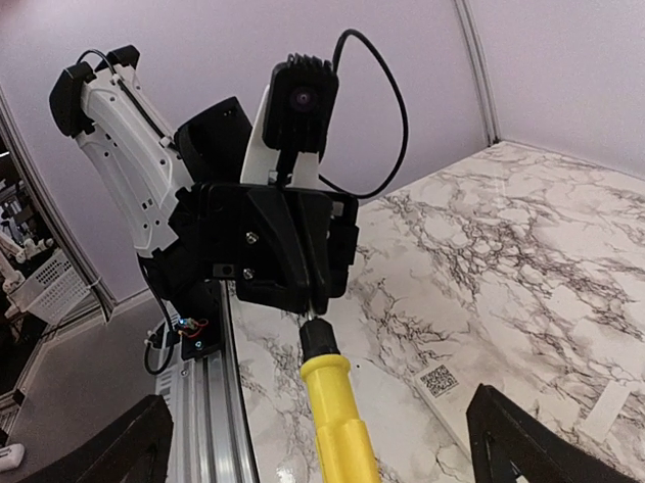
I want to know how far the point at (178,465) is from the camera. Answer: Approx. 31 cm
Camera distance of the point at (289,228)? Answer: Approx. 17 cm
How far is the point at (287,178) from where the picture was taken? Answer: Approx. 21 cm
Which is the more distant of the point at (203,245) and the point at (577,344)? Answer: The point at (577,344)
